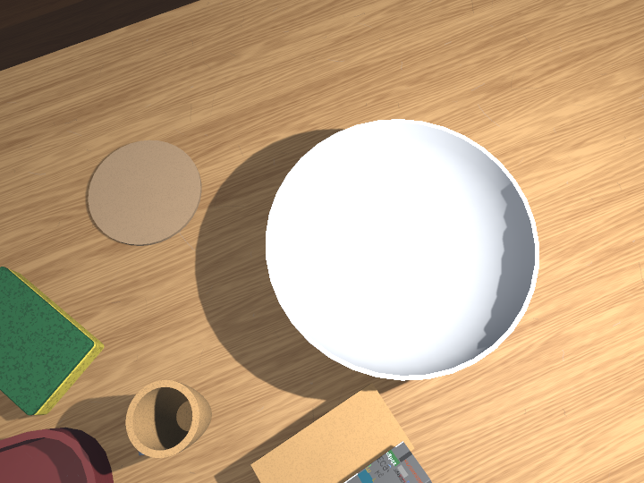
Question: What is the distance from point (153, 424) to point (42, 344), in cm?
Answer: 11.5

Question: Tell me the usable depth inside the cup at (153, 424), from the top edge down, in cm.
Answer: 7.2

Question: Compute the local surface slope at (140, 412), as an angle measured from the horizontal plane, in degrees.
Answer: 87

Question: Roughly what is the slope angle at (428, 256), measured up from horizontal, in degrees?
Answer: 1

